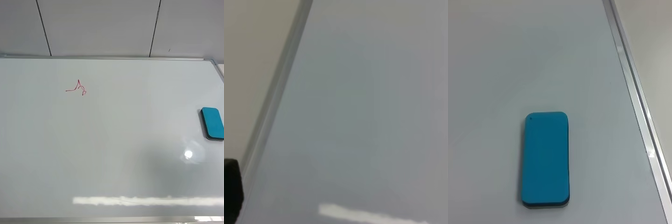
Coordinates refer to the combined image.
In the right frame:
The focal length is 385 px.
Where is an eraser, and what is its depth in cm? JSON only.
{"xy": [545, 158], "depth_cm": 43.9}
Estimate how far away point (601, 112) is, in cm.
48.9
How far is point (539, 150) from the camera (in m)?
0.446
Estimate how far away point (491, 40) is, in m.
0.578
